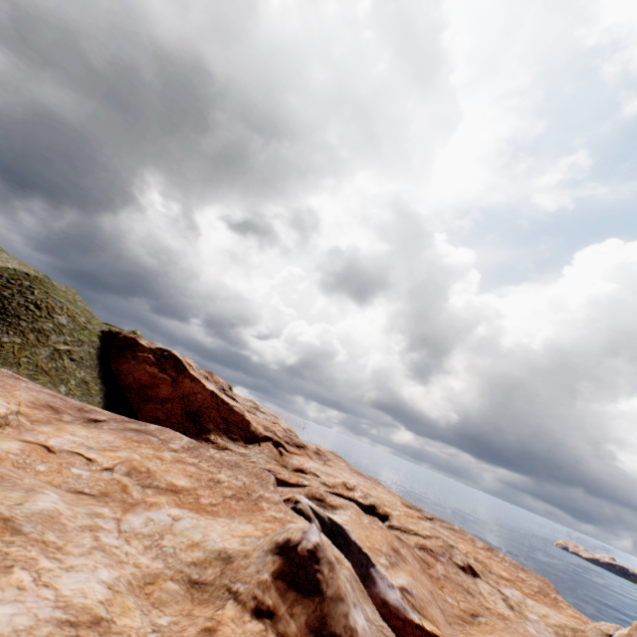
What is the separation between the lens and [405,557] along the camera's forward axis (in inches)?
930

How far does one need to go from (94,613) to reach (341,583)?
9.15 meters

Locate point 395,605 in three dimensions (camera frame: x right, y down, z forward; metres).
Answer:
(4.31, 16.06, 17.81)

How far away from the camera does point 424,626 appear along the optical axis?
1698 cm

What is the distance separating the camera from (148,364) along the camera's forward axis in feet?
132

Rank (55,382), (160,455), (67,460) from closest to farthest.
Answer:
(67,460) → (160,455) → (55,382)

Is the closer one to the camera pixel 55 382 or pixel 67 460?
pixel 67 460

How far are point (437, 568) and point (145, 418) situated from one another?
32.7 m

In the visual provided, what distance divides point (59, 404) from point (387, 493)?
44.7 metres

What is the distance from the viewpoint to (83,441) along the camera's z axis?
20.4 m

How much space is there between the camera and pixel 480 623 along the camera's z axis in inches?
882

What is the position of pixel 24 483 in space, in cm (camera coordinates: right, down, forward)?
(-1288, 721, 1395)

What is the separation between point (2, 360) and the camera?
27.6 meters

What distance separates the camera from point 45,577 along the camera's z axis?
887cm

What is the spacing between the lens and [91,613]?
27.8 feet

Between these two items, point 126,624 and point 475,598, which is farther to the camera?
point 475,598

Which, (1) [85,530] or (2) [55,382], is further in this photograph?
(2) [55,382]

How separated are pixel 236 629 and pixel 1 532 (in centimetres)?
806

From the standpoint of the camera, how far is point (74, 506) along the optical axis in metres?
13.9

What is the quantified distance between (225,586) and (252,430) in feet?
103

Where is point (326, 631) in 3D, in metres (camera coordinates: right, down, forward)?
(0.31, 11.46, 11.66)

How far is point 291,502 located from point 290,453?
2430 cm

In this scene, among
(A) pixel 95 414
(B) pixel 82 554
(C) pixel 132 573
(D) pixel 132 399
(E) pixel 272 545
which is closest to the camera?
(B) pixel 82 554
